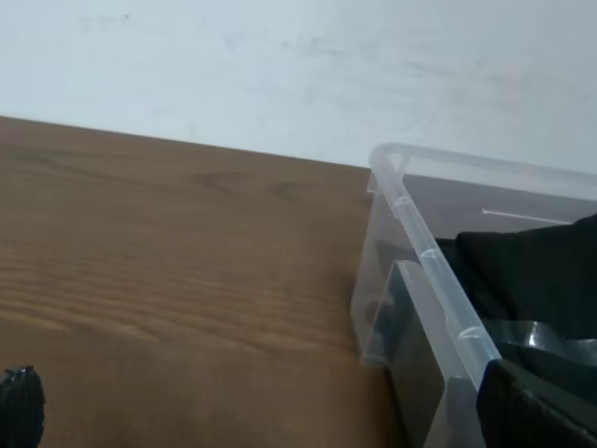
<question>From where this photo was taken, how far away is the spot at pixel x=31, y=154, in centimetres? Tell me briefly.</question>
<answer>The spot at pixel x=31, y=154 sits 49.0 centimetres from the camera.</answer>
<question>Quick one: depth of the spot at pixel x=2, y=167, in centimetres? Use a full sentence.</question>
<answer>Along the camera's viewing axis, the spot at pixel x=2, y=167 is 45.4 centimetres out.</answer>
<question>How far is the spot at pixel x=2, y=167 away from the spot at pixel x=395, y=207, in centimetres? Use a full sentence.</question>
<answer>As the crow flies, the spot at pixel x=2, y=167 to the spot at pixel x=395, y=207 is 42.0 centimetres.</answer>
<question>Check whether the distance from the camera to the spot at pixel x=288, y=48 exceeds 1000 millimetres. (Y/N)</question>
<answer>N</answer>
